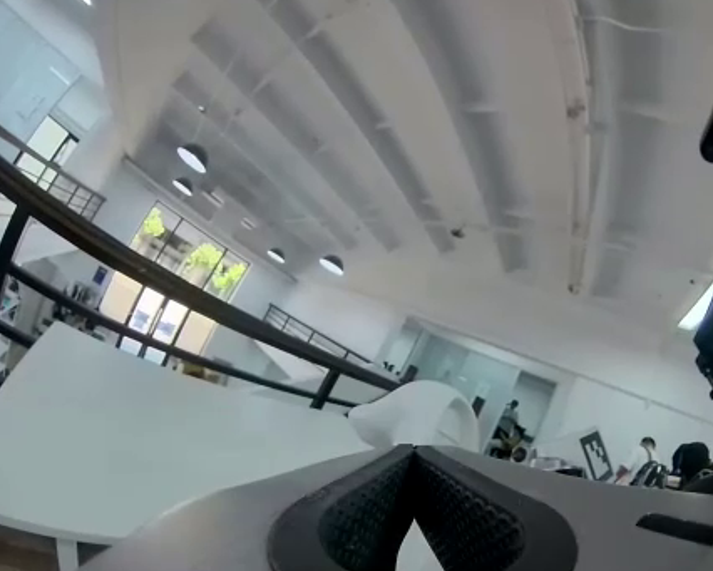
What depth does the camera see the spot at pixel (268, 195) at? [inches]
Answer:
The camera is 274.2in from the spot at pixel (268, 195).
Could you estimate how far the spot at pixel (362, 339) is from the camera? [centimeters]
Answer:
622.0cm, roughly.
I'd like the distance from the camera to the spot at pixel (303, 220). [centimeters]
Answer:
Roughly 731.9cm.
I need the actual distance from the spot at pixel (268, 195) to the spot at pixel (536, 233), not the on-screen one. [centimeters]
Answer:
Close to 652.2cm.
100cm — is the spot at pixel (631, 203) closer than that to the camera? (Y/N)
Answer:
N
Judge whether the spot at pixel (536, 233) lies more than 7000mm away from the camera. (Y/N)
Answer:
N
